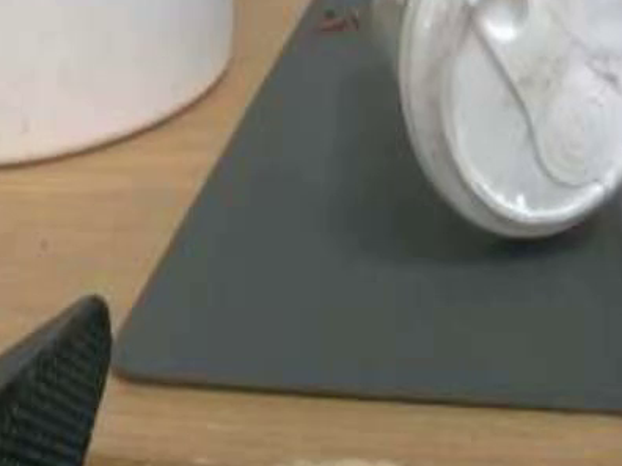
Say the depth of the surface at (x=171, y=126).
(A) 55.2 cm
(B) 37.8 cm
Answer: (B) 37.8 cm
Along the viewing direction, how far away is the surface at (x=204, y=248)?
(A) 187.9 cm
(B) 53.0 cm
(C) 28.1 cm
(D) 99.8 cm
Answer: (C) 28.1 cm
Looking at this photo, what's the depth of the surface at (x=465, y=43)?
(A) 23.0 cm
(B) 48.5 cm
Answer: (A) 23.0 cm
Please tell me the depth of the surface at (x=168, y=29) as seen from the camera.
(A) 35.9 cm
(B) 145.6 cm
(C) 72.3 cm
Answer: (A) 35.9 cm
